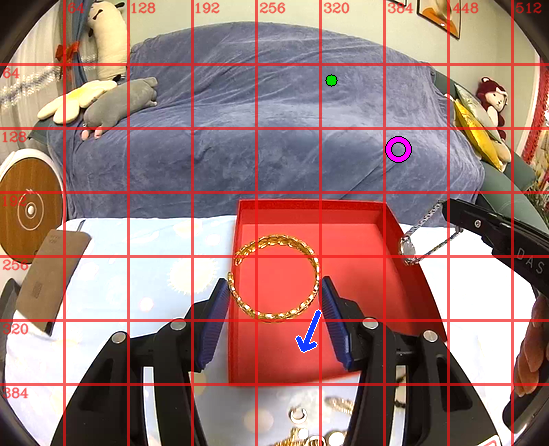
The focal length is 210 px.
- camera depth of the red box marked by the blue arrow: 21.2 cm
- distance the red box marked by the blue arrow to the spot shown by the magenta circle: 80.2 cm
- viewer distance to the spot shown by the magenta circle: 69.3 cm
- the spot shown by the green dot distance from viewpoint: 84.7 cm
